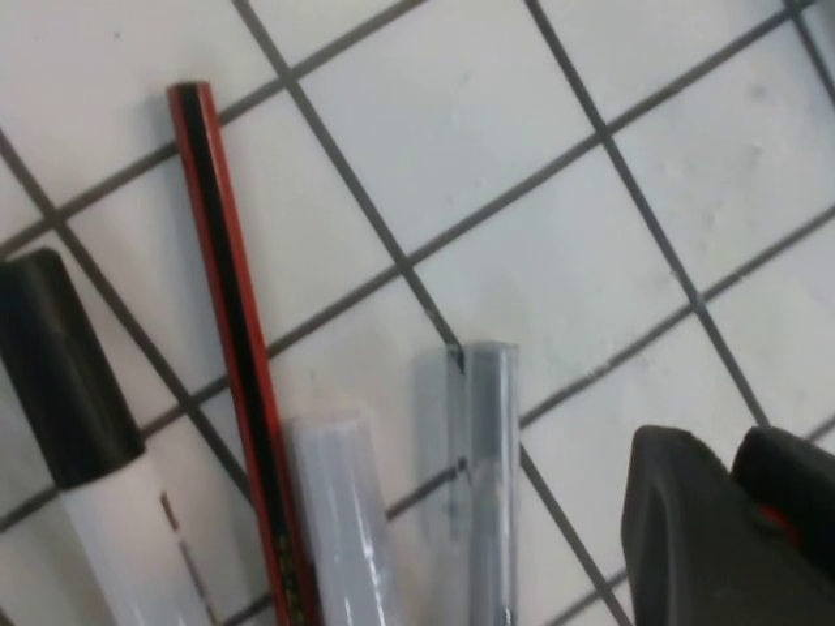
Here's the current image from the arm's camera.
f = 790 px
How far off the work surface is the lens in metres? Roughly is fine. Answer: 0.15
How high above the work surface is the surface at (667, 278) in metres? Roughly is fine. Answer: 0.00
